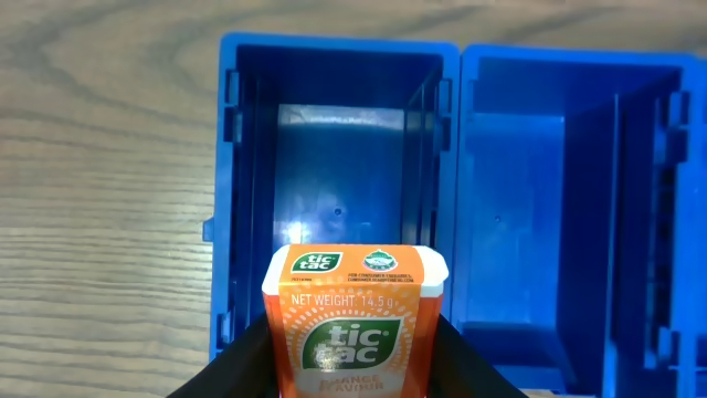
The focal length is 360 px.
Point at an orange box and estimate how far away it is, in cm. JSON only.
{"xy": [351, 294], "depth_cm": 6.9}
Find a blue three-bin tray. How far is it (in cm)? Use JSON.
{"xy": [512, 156], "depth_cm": 22.6}
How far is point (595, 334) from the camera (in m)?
0.190
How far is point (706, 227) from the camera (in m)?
0.146
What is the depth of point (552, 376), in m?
0.198
